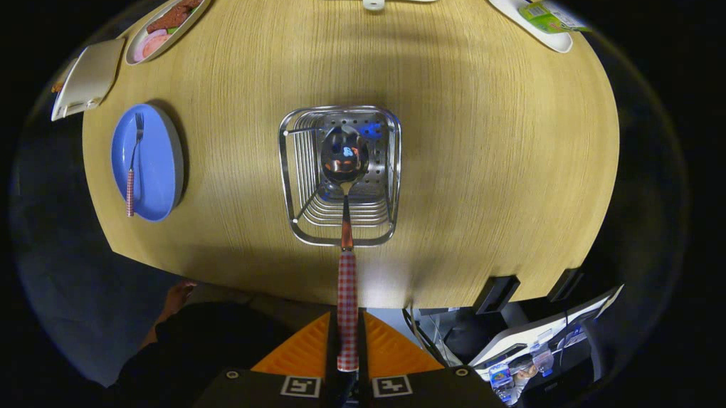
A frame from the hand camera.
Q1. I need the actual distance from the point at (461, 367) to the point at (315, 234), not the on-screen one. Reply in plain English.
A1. The direct distance between the point at (461, 367) and the point at (315, 234) works out to 24 centimetres.

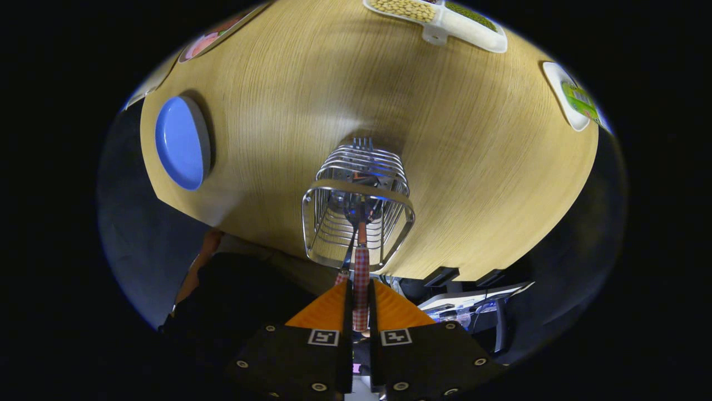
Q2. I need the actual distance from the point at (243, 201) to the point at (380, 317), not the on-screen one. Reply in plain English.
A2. The direct distance between the point at (243, 201) and the point at (380, 317) works out to 29 centimetres.

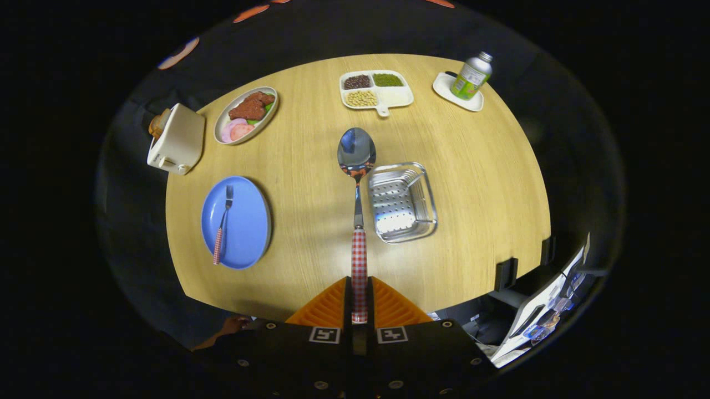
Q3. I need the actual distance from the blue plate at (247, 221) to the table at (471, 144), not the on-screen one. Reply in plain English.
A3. The direct distance between the blue plate at (247, 221) and the table at (471, 144) works out to 49 centimetres.

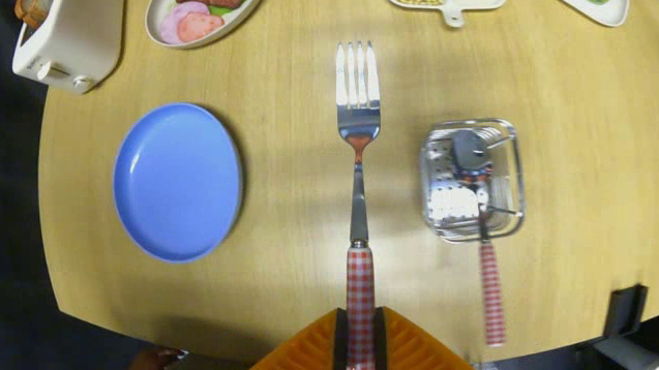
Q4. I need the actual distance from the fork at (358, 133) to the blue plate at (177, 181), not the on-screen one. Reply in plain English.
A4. The direct distance between the fork at (358, 133) and the blue plate at (177, 181) works out to 30 centimetres.

